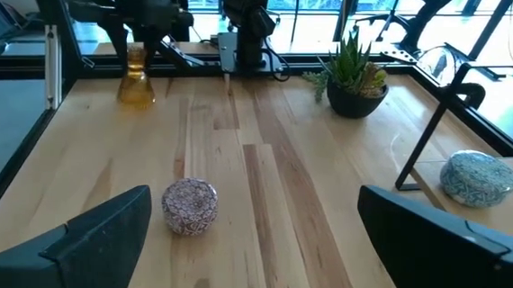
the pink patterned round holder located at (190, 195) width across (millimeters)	59
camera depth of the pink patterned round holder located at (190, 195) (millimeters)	329
